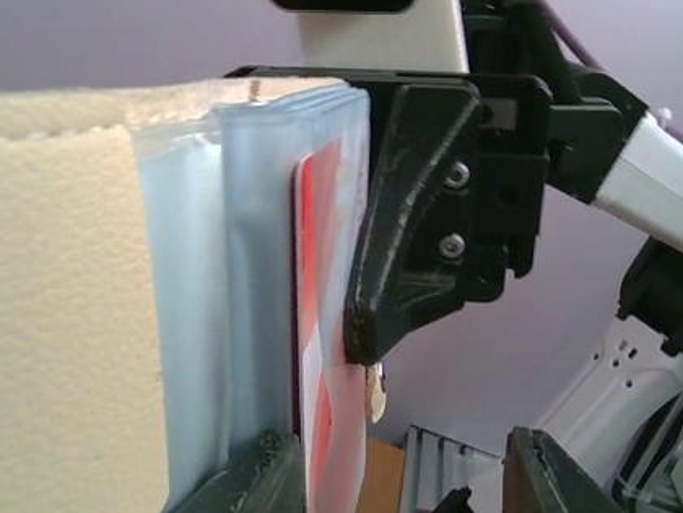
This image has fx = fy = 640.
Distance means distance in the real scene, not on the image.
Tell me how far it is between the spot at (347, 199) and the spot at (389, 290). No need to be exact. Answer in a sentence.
As the crow flies, the spot at (347, 199) to the spot at (389, 290) is 2 cm.
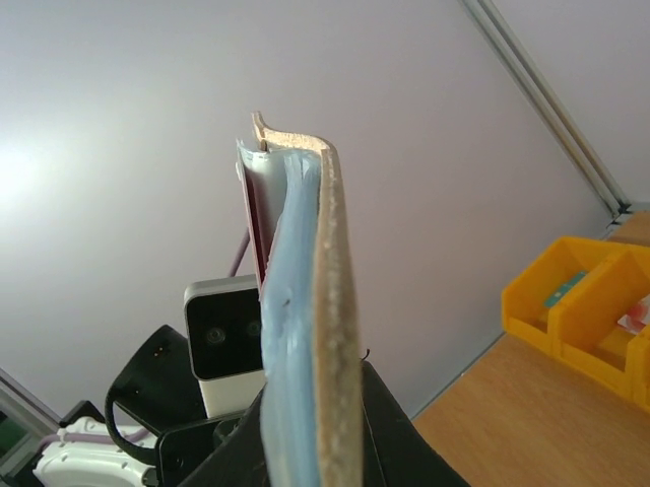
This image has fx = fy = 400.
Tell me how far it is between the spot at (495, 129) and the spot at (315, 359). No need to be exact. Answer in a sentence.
As the crow flies, the spot at (495, 129) to the spot at (315, 359) is 75 cm.
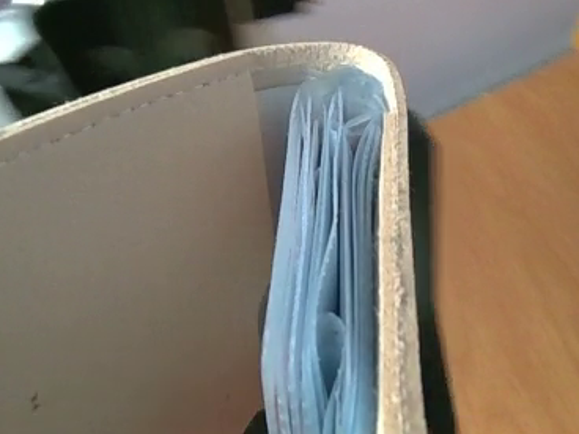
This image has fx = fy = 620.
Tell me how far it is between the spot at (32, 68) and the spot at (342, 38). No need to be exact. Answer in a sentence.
As the crow flies, the spot at (32, 68) to the spot at (342, 38) is 48 cm.
